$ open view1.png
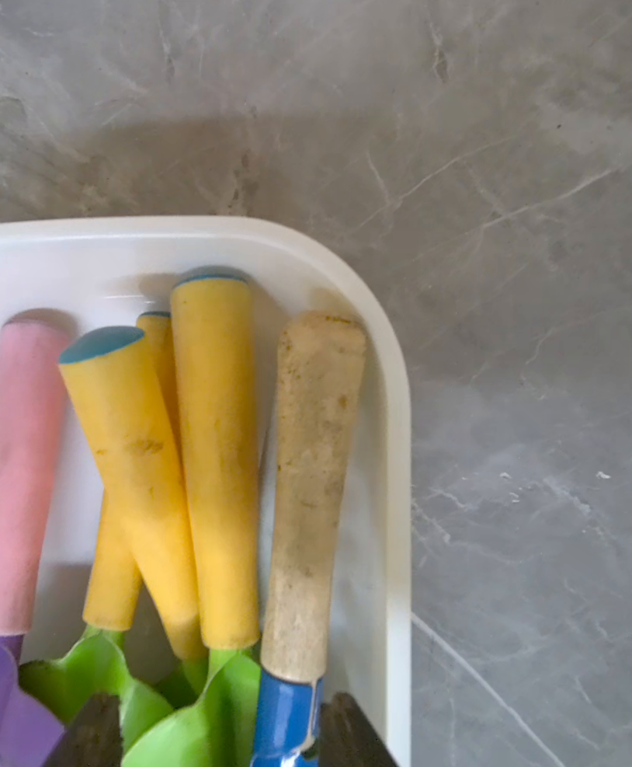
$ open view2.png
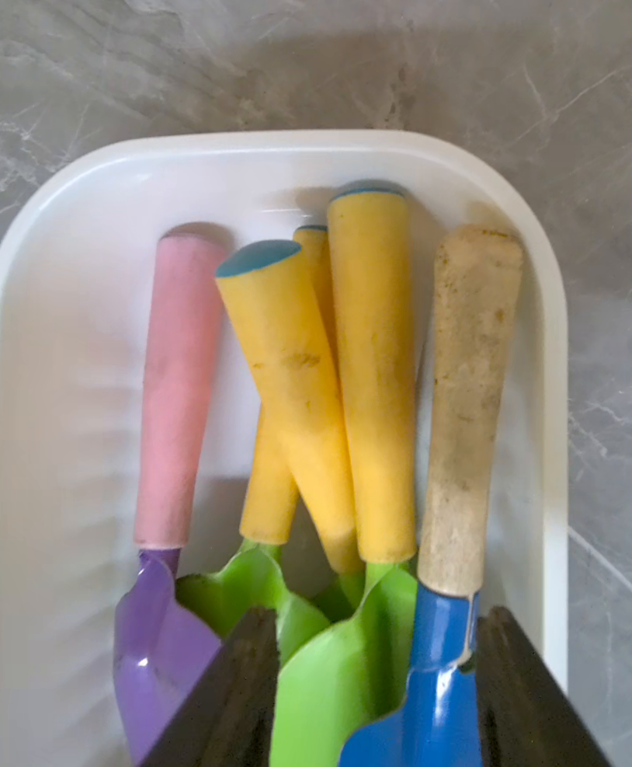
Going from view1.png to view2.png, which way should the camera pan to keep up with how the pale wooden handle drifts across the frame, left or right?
right

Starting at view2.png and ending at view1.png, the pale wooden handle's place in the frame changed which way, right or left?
left

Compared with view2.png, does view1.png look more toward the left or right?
right

